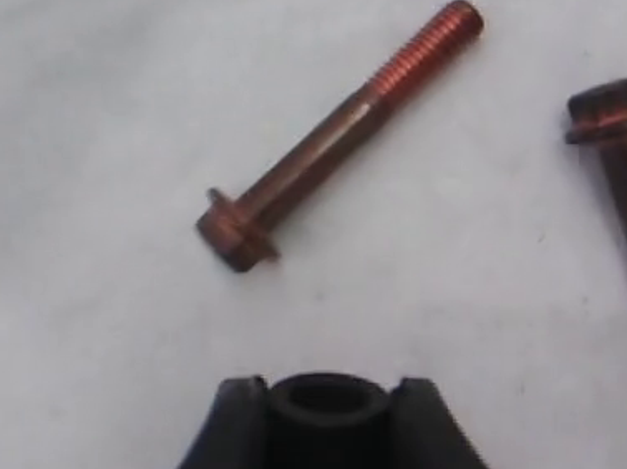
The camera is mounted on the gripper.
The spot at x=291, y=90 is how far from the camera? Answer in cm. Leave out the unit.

18.6

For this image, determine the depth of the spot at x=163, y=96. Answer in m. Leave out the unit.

0.187

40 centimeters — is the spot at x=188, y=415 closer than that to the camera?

Yes.

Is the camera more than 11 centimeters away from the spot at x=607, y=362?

Yes.

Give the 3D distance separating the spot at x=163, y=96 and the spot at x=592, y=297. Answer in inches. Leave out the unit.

4.4

